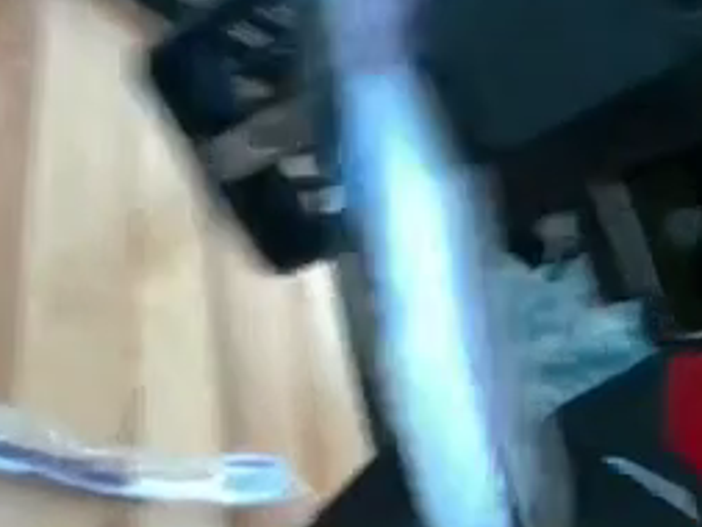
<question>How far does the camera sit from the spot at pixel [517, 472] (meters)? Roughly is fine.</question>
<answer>0.08 meters</answer>
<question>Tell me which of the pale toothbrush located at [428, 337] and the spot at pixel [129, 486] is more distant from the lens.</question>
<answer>the spot at pixel [129, 486]</answer>
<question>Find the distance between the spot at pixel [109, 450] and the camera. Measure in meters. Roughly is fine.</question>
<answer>0.32 meters</answer>
